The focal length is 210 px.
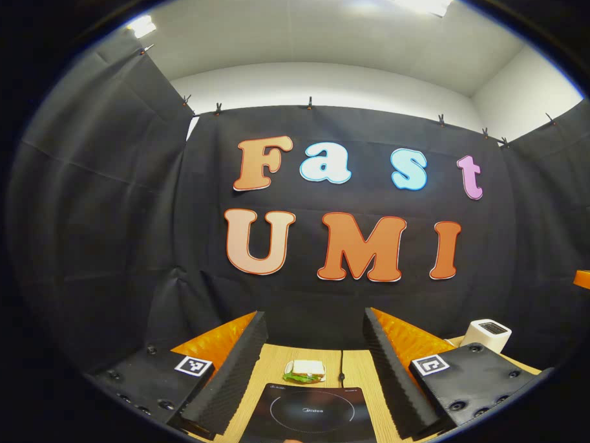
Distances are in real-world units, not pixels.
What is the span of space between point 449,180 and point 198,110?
151.1 centimetres

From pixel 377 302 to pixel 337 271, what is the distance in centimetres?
21.9

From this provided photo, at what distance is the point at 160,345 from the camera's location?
0.653 meters

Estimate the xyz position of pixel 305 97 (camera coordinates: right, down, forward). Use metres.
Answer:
(0.050, -0.856, 1.046)

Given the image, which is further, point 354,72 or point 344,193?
point 354,72

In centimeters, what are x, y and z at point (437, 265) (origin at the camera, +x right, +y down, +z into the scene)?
(56.9, 20.5, 67.4)

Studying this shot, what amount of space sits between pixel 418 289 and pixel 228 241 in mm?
812

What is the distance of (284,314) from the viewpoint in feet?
2.412

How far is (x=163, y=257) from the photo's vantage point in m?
0.816

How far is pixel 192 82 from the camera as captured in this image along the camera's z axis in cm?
114.5

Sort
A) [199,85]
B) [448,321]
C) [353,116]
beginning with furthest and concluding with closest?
[199,85] → [353,116] → [448,321]

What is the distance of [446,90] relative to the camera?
1.045 meters

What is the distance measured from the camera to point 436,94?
1.019 m

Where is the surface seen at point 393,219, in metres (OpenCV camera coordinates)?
(0.372, -0.008, 0.721)

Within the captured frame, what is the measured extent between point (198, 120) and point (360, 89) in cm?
103.7

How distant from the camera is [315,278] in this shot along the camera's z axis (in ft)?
2.418

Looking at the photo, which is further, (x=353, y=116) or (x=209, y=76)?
(x=209, y=76)

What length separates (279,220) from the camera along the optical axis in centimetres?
80.8

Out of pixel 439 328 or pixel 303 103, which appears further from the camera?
pixel 303 103

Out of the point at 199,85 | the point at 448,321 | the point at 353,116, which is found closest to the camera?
the point at 448,321

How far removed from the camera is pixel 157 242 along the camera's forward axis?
790 mm

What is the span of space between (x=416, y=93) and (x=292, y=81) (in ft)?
2.945

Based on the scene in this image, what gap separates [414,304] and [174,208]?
118.8 cm
